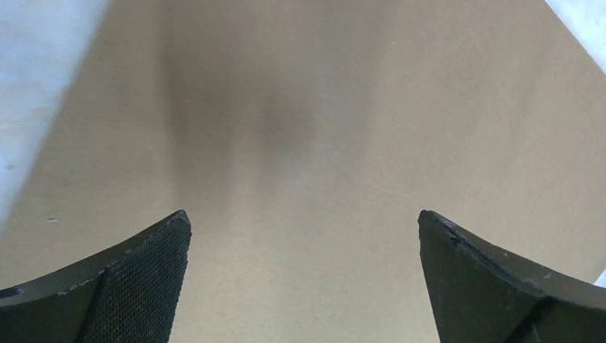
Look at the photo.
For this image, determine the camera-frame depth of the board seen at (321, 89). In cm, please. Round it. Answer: 19
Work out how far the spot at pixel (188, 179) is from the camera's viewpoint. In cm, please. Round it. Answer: 18
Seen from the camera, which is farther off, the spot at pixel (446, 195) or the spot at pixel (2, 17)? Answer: spot at pixel (446, 195)
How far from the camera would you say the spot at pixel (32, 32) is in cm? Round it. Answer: 14
